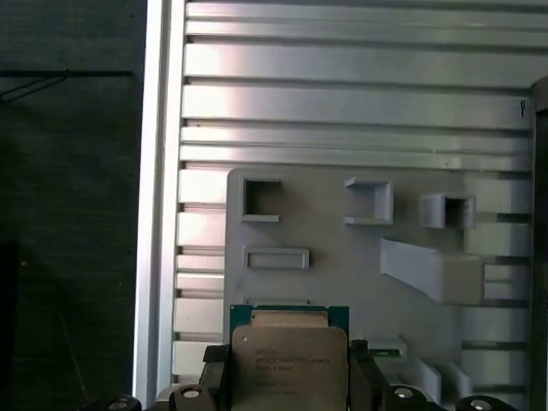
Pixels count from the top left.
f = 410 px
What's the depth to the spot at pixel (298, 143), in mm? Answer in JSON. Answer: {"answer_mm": 384}
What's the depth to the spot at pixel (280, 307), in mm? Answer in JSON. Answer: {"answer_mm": 172}
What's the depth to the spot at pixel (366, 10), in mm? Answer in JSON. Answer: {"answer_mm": 386}
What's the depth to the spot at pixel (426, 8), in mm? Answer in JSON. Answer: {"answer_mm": 387}
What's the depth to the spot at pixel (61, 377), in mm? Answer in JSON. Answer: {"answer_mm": 1203}
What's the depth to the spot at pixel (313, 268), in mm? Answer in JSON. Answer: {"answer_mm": 375}
